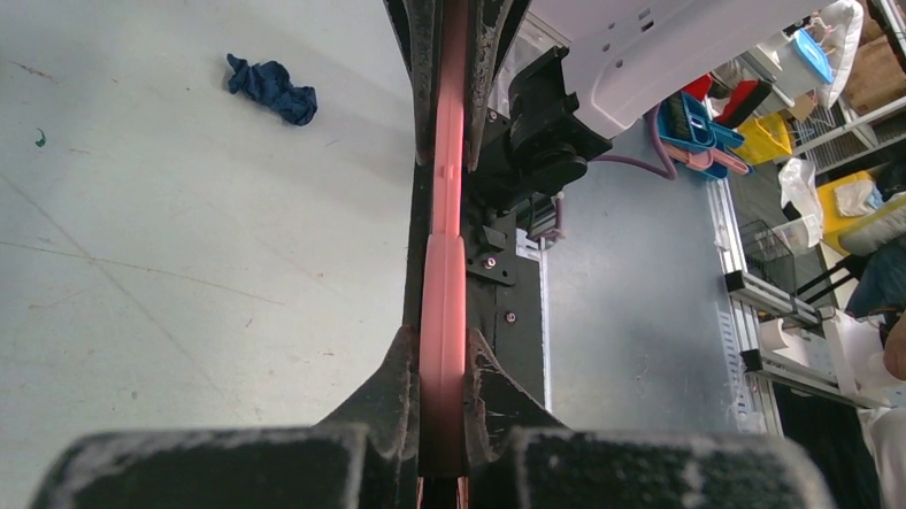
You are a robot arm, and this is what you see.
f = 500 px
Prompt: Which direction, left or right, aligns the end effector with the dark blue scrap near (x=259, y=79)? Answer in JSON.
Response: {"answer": "left"}

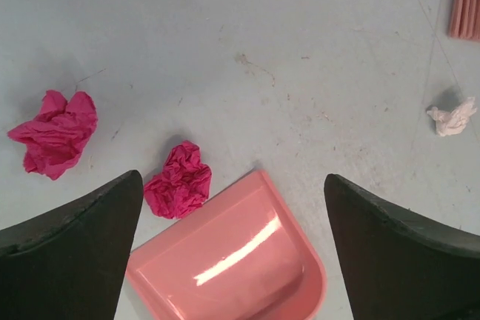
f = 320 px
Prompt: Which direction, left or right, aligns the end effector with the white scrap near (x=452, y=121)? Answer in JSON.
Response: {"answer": "right"}

